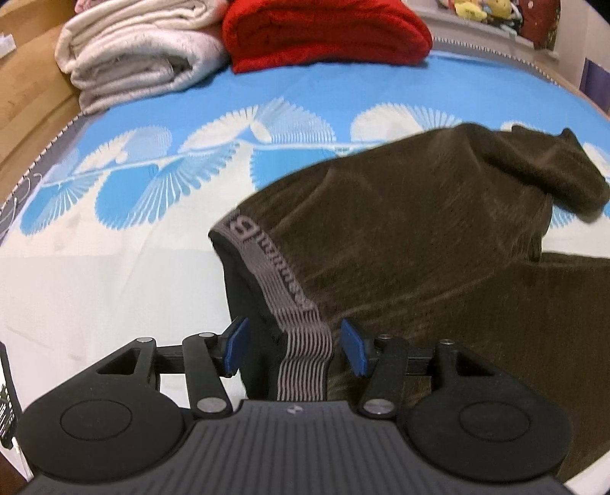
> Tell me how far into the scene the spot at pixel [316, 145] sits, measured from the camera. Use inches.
It's roughly 19.6 in from the lens.
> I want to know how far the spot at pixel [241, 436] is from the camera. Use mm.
It's roughly 52 mm from the lens.
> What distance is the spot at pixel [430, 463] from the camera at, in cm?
I'd estimate 4.1 cm.
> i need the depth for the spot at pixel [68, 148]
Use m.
Close to 0.684 m.
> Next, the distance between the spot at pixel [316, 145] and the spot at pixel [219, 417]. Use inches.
Roughly 19.9 in.
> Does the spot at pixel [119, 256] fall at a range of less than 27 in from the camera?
Yes.
